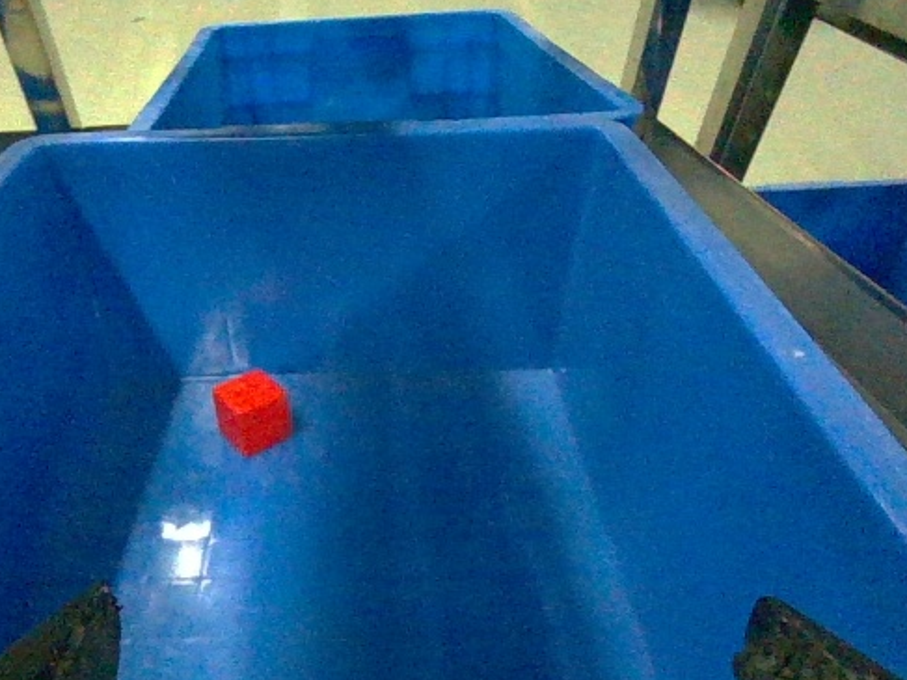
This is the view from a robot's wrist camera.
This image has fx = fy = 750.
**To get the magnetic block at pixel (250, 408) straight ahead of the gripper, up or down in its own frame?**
down

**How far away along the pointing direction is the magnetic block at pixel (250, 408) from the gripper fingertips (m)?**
0.326

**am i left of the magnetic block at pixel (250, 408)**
No.

